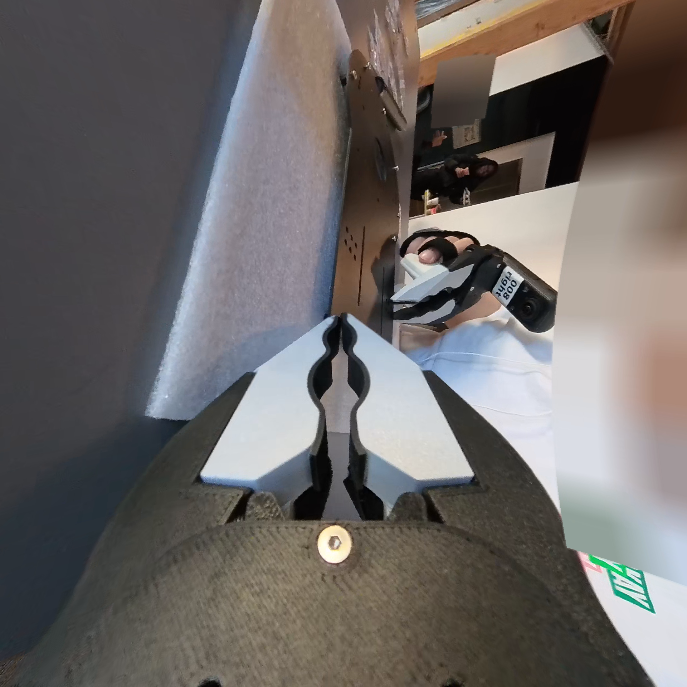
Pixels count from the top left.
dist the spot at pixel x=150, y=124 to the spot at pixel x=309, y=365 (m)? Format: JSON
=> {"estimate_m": 0.083}
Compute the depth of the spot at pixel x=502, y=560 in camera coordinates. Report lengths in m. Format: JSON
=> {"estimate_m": 0.048}
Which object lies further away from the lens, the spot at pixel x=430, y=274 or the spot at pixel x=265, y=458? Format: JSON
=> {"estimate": "spot at pixel x=430, y=274"}
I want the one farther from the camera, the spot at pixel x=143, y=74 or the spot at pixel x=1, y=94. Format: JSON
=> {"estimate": "spot at pixel x=143, y=74"}
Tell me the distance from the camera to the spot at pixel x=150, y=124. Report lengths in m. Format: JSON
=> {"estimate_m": 0.081}
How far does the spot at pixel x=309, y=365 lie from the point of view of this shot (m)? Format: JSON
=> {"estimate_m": 0.099}
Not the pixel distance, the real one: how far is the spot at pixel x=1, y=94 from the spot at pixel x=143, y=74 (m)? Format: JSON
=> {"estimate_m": 0.039}
